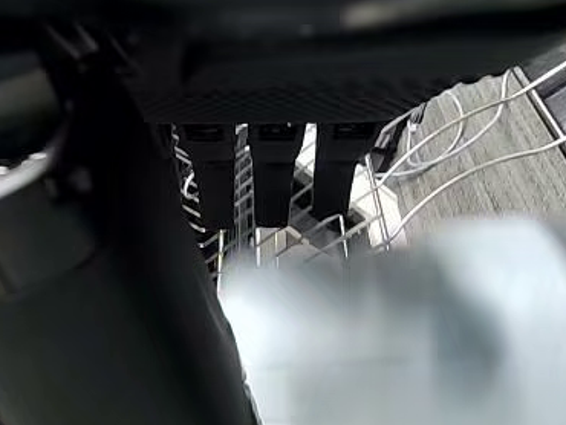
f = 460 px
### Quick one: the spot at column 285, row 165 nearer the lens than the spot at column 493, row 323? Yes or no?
yes

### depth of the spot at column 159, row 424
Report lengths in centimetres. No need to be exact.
From where the picture was taken, the spot at column 159, row 424 is about 6 centimetres away.

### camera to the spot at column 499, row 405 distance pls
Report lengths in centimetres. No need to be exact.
Along the camera's viewing axis, the spot at column 499, row 405 is 16 centimetres out.

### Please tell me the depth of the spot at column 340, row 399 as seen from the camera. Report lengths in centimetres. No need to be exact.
The spot at column 340, row 399 sits 14 centimetres from the camera.

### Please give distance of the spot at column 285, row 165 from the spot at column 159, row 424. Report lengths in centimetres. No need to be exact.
The Euclidean distance from the spot at column 285, row 165 to the spot at column 159, row 424 measures 8 centimetres.

